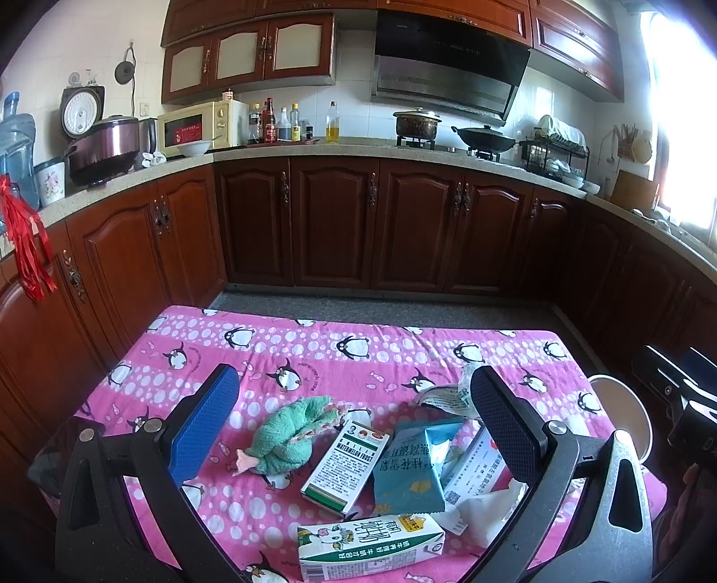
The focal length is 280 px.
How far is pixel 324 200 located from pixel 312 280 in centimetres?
42.6

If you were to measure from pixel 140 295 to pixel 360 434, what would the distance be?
883 mm

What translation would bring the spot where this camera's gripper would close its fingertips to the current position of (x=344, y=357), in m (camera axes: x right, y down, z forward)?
(-0.016, 0.062, 0.283)

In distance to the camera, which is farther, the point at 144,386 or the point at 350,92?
the point at 350,92

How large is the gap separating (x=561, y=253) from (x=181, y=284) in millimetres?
1995

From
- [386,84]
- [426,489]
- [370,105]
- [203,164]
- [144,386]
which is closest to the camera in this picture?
[426,489]

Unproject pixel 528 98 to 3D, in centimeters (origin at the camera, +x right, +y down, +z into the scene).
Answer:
(120.4, -135.3, 127.6)

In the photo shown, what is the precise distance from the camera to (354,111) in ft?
4.714

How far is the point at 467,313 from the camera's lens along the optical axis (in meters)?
1.446

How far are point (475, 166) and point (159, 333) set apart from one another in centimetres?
132.2

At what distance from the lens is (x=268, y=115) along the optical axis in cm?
123.1

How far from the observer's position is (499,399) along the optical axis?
0.085 metres

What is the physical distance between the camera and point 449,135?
4.872 feet

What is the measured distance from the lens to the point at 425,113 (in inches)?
44.63

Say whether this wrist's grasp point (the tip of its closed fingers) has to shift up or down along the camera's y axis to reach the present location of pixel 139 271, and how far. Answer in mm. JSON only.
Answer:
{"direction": "up", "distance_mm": 111}

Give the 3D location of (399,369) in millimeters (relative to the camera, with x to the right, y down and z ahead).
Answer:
(66, 112, 396)

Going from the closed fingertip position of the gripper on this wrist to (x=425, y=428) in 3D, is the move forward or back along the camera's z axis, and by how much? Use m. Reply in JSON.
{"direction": "forward", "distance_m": 0.119}

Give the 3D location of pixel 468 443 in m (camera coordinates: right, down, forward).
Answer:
(0.136, 0.180, 0.277)

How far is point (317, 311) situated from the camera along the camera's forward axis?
139.8cm

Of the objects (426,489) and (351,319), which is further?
(351,319)

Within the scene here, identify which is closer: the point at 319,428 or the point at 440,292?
the point at 319,428

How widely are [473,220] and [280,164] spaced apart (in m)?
0.955

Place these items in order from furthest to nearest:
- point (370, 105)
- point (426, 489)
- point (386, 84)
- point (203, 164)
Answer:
point (370, 105), point (386, 84), point (203, 164), point (426, 489)

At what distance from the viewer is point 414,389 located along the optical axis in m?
0.364

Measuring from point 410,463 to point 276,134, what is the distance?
1.573 metres

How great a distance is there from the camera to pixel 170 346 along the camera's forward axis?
0.390m

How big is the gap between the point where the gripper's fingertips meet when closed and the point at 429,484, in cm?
16.3
